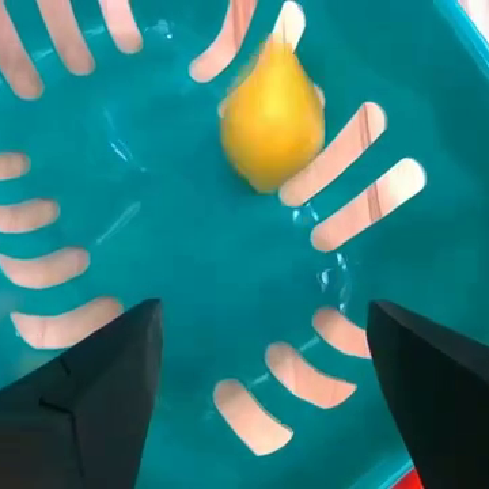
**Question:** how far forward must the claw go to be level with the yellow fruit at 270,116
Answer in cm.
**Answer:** 8.7 centimetres along the approach axis.

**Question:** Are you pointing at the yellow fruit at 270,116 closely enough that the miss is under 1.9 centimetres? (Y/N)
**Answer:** N

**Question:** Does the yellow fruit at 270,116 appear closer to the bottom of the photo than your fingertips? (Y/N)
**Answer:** N.

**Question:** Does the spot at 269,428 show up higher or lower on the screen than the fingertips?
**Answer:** The spot at 269,428 is lower in the image.

